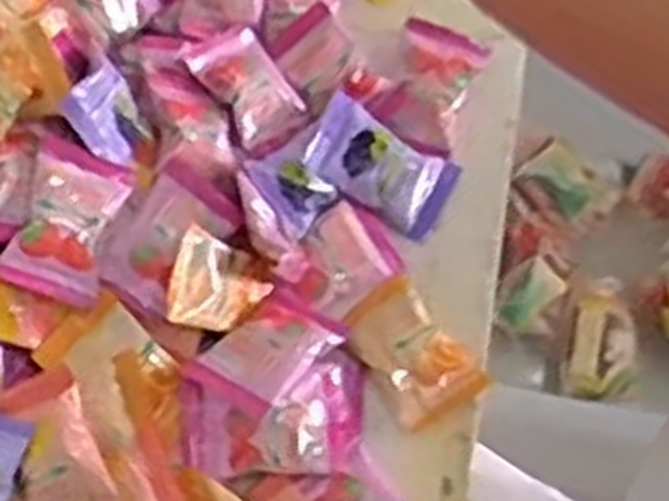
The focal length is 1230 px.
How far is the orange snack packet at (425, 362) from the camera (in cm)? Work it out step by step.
Edges: (375, 288), (453, 410)
Physical size ≈ 5.2 cm
Apparent size = √((453 - 375)² + (410 - 288)²) = 145 px
Distance = focal length · physical size / apparent size = 1230 · 5.2 / 145 = 44.1 cm
